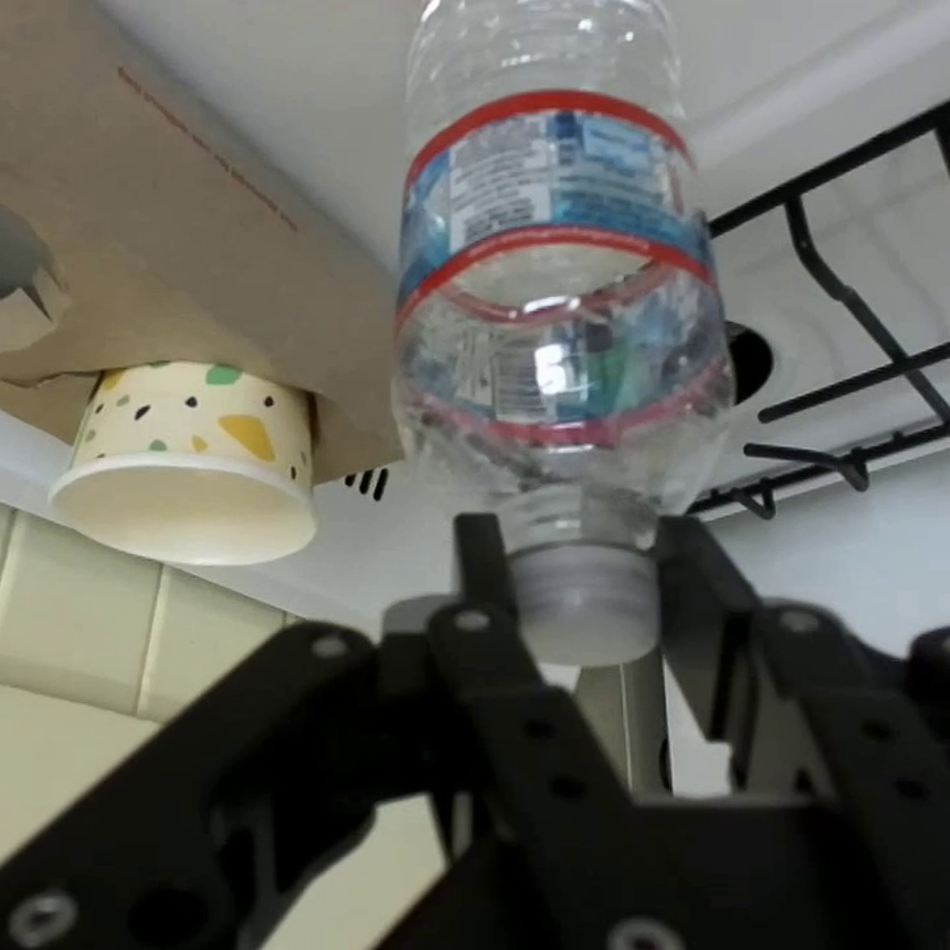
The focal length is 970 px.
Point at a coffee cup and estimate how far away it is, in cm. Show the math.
Location: (199, 424)
Endpoints: (69, 463), (313, 463)
Size in the image = 313 - 69 = 244 px
True size: about 7.8 cm
Distance = focal length * true size / size in the image = 970 * 7.8 / 244 = 31.0 cm
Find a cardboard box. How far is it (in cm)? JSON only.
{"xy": [99, 252], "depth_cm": 26.7}
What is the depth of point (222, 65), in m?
0.298
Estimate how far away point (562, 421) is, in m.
0.174
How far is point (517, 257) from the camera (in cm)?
18.3
